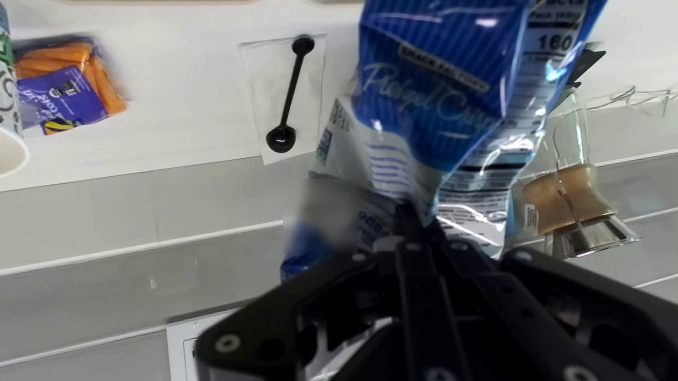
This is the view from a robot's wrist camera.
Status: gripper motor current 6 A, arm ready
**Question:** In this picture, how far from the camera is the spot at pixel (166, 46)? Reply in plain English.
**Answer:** From the viewpoint of this photo, the spot at pixel (166, 46) is 33.4 centimeters away.

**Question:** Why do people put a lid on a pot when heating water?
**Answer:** It traps heat so it boils faster

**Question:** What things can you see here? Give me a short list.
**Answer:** Snack bags, black scoop, glass carafe, cup, orange and purple packet

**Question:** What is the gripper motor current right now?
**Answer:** 6 A

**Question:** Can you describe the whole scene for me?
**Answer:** A black gripper is in front of a shiny blue and white snack bag above a white surface. A black scoop-like tool lies on a clear wrapper nearby, with an orange and purple packet to the left. On the right is a glass carafe with a wooden collar, and grey drawer-like panels run below the surface.

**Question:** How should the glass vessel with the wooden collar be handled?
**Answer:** Gently, gripping the wooden collar

